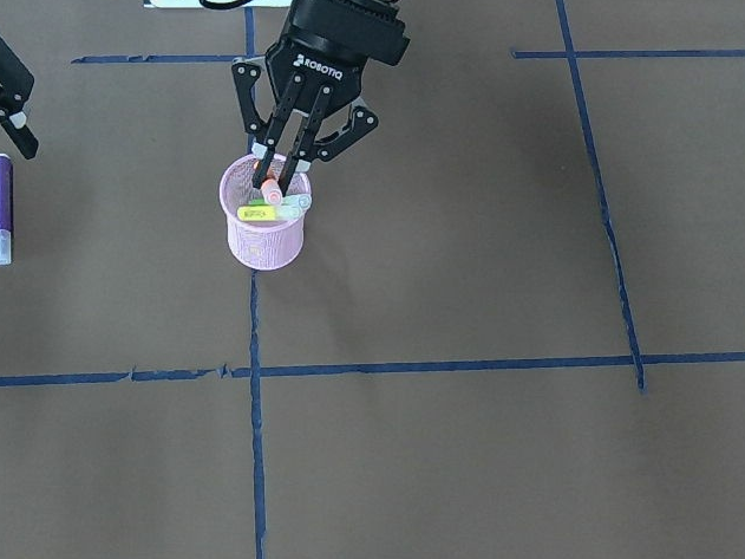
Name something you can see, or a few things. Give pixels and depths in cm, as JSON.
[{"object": "purple highlighter pen", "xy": [4, 193], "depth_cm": 89.5}]
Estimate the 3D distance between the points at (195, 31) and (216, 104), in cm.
11.4
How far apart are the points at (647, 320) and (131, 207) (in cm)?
57.8
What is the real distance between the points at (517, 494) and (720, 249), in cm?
37.5
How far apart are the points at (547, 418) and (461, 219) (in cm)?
23.9
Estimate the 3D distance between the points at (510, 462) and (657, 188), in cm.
37.7
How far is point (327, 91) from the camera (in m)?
0.665
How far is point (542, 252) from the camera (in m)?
0.908
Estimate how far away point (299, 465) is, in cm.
79.8
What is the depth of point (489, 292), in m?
0.883
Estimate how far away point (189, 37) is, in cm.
100.8
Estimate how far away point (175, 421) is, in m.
0.810
